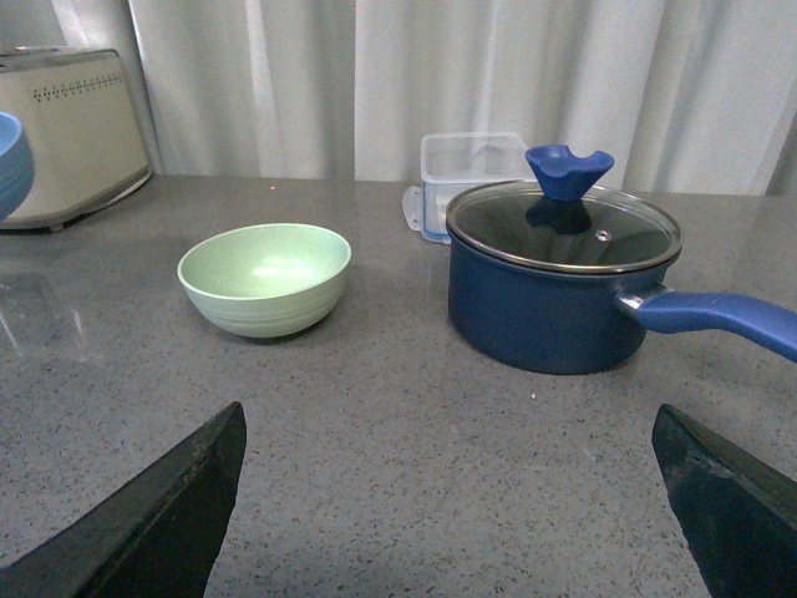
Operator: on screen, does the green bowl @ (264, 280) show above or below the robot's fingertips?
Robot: above
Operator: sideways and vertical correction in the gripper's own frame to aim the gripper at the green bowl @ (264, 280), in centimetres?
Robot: 12.8 to the left, 13.2 down
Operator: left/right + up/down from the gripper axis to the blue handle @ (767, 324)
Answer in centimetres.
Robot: 17.3 to the right, 5.9 down
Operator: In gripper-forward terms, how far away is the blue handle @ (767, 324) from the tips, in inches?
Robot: 5.1
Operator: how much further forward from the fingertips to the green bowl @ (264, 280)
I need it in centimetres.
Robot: 31.5
